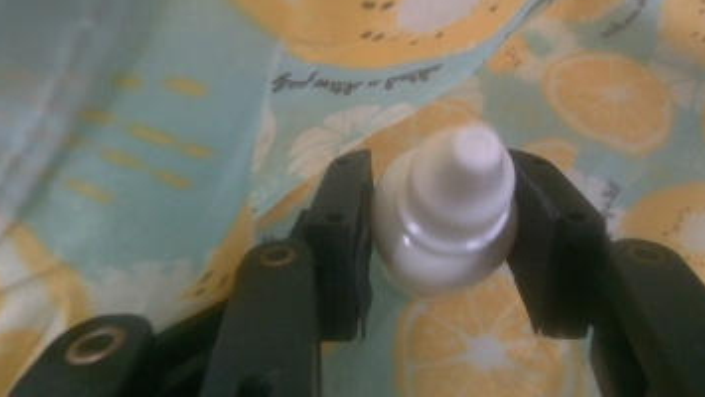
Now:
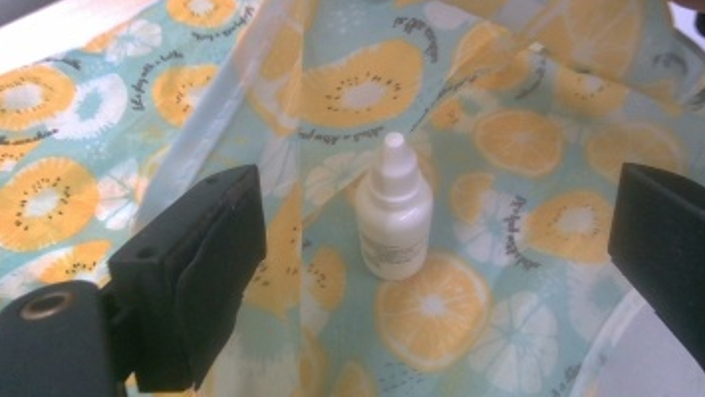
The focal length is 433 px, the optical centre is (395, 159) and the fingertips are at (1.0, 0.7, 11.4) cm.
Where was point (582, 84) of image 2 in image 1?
out of view
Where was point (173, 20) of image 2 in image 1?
out of view
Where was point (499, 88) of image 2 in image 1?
[579, 19]
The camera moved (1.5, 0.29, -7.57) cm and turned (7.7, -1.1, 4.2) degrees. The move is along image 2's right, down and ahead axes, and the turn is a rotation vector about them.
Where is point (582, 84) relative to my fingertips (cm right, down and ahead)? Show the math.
In image 1: out of view, so can't triangulate
Depth ≈ 25.5 cm
Right of the camera = (x − centre x) × depth / focal length = (582 − 395) × 25.5 / 433 = 11.0 cm
Down from the camera = (y − centre y) × depth / focal length = (84 − 159) × 25.5 / 433 = -4.4 cm
Offset = (right, down, depth) − fingertips = (11.0, -4.4, 25.5) − (1.0, 0.7, 11.4) = (10.0, -5.1, 14.1) cm
Between the fingers? no
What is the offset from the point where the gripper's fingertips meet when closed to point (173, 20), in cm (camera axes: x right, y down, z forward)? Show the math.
In image 1: out of view, so can't triangulate
Depth ≈ 28.4 cm
Right of the camera ≈ -14.7 cm
Down from the camera ≈ -9.2 cm
Offset = (right, down, depth) − fingertips = (-14.7, -9.2, 28.4) − (1.0, 0.7, 11.4) = (-15.7, -9.9, 17.0) cm
Between the fingers? no
